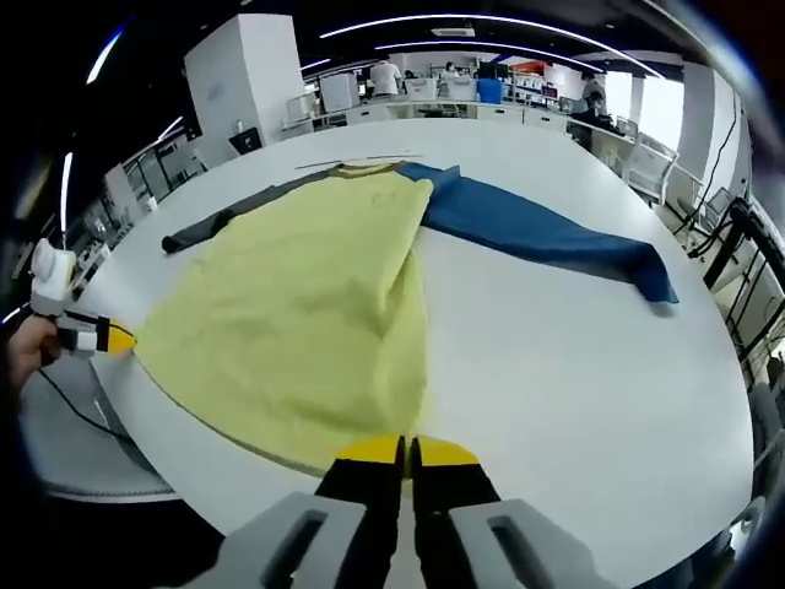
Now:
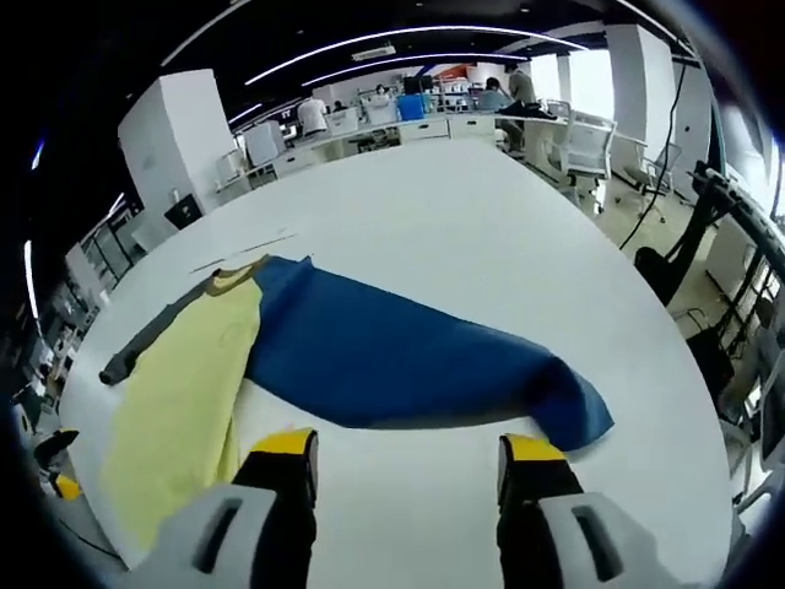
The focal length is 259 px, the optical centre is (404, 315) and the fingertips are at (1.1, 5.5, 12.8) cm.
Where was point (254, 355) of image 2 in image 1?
[428, 212]
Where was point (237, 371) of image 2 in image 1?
[415, 216]
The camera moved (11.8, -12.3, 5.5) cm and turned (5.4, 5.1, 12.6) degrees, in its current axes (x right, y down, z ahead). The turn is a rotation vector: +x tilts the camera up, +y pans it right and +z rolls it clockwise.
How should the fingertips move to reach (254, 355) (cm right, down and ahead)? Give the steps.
In image 1: (428, 212)
Lens distortion: too large to triangulate
Estimated depth ≈ 20.9 cm
Right of the camera ≈ -13.8 cm
Down from the camera ≈ 3.7 cm
Offset = (right, down, depth) - fingertips = (-13.8, 3.7, 20.9) - (1.1, 5.5, 12.8) = (-14.9, -1.8, 8.1) cm
Between the fingers? no
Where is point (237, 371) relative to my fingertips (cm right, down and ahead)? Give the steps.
In image 1: (415, 216)
Lens distortion: too large to triangulate
Estimated depth ≈ 19.1 cm
Right of the camera ≈ -14.8 cm
Down from the camera ≈ 4.9 cm
Offset = (right, down, depth) - fingertips = (-14.8, 4.9, 19.1) - (1.1, 5.5, 12.8) = (-15.9, -0.6, 6.3) cm
Between the fingers? no
